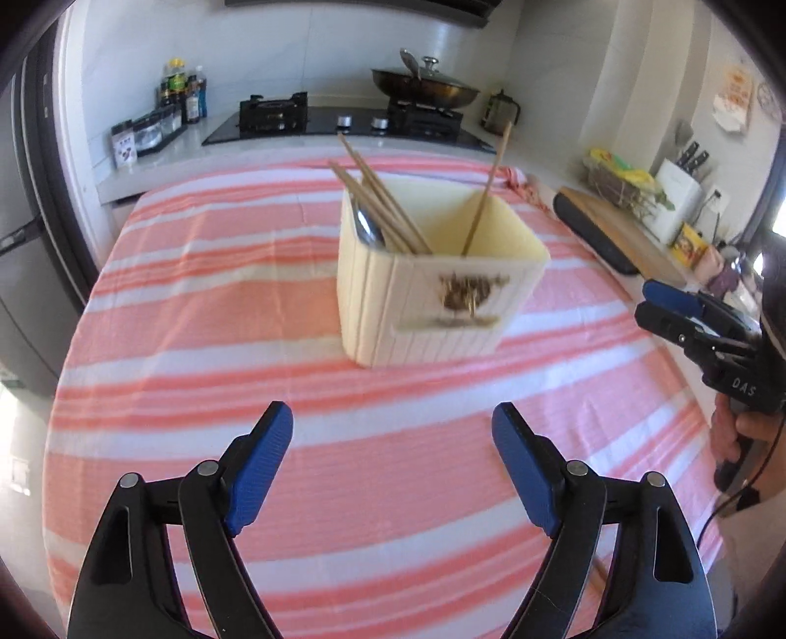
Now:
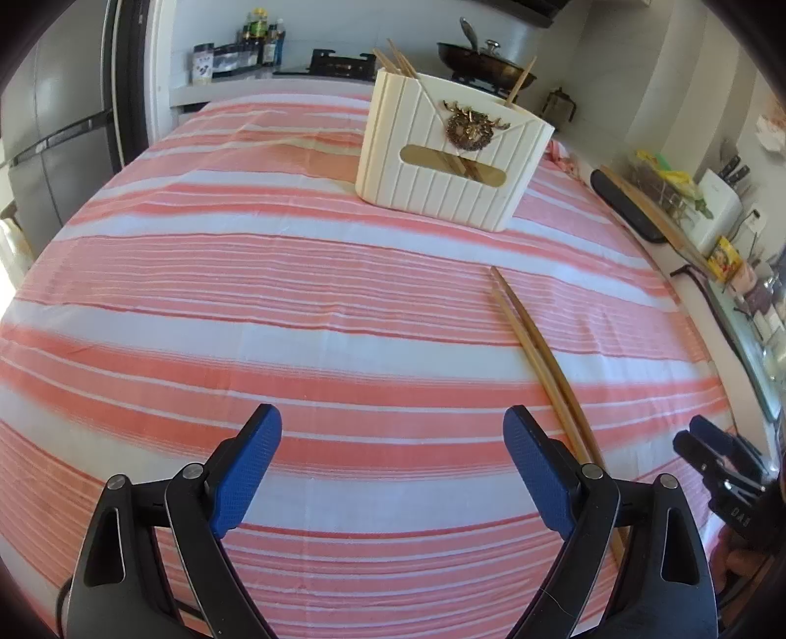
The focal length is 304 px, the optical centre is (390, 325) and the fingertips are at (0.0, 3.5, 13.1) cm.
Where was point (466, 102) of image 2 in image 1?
[464, 271]
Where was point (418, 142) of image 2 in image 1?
[412, 314]
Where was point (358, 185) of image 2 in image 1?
[348, 345]
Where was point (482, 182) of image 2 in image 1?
[477, 327]
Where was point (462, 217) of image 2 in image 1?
[458, 354]
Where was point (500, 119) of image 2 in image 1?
[499, 275]
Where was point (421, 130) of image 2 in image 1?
[415, 304]
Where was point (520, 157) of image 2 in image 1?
[518, 300]
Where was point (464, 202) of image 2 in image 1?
[460, 345]
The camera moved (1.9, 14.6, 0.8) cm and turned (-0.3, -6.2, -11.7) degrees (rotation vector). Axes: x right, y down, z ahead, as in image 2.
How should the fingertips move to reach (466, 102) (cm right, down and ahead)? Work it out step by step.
Match in image 1: (464, 271)
Lens distortion: too large to triangulate
Depth by eye ≈ 18.2 cm
Right of the camera ≈ 5.9 cm
Down from the camera ≈ -17.1 cm
From the fingertips = (right, down, depth) - fingertips = (5.9, -17.1, 18.2) - (0.0, 3.5, 13.1) = (5.9, -20.6, 5.1) cm
Is that point where the fingertips would close? no
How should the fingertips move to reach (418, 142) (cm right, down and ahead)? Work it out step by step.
Match in image 1: (412, 314)
Lens distortion: too large to triangulate
Depth by eye ≈ 21.3 cm
Right of the camera ≈ 2.3 cm
Down from the camera ≈ -14.8 cm
From the fingertips = (right, down, depth) - fingertips = (2.3, -14.8, 21.3) - (0.0, 3.5, 13.1) = (2.3, -18.3, 8.2) cm
Is that point where the fingertips would close? no
